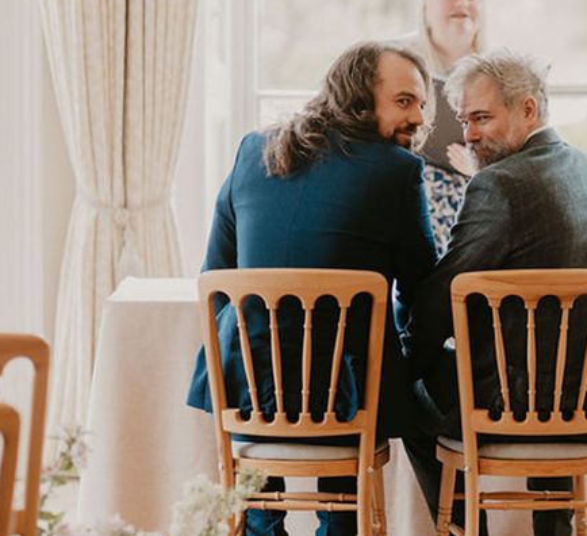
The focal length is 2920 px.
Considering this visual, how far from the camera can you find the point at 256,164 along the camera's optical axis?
22.4ft

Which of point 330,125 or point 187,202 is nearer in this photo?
point 330,125

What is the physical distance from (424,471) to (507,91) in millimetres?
981

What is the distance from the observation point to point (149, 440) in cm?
732

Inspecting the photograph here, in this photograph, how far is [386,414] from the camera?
6761mm

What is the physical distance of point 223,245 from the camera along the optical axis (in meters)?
7.09

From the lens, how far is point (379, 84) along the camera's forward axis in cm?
676

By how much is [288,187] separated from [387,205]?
0.76 feet

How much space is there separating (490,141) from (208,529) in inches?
92.7

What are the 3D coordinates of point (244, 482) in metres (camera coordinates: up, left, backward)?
(-0.38, 0.09, -5.13)

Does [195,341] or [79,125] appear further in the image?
[79,125]

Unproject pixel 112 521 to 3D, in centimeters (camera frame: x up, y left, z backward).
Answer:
(-37, 27, -432)

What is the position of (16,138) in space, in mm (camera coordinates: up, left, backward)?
(437, 935, -9872)

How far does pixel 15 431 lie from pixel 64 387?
19.7 ft

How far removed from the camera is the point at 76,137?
9.80 m

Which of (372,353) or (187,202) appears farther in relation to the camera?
(187,202)

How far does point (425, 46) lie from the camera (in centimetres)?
932

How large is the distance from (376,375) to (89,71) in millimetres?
3495

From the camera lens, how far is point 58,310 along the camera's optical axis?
9.97 metres

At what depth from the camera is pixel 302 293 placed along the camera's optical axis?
20.6ft

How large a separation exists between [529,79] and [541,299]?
0.60 meters
